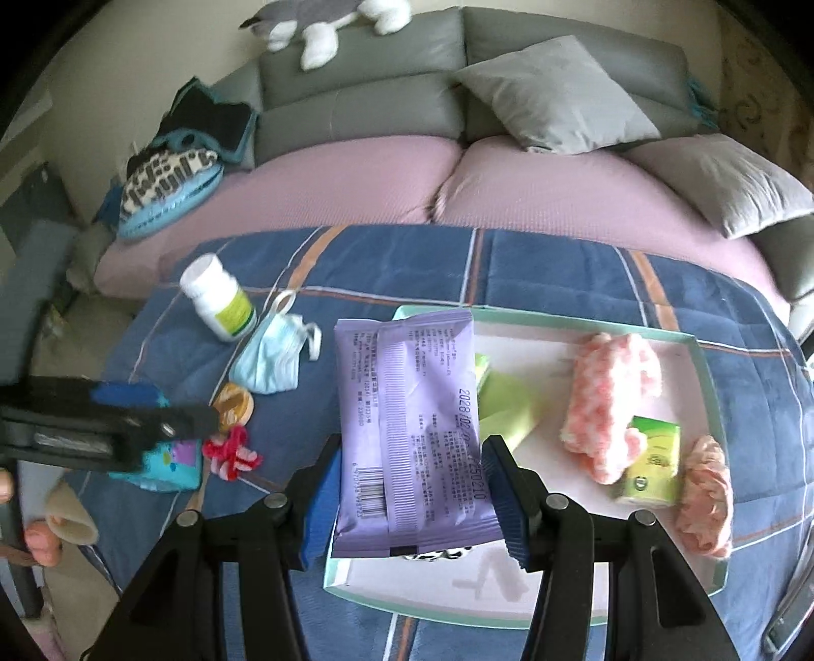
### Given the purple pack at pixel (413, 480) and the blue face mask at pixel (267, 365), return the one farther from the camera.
As for the purple pack at pixel (413, 480) and the blue face mask at pixel (267, 365), the farther away is the blue face mask.

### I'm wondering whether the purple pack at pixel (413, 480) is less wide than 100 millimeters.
Yes.

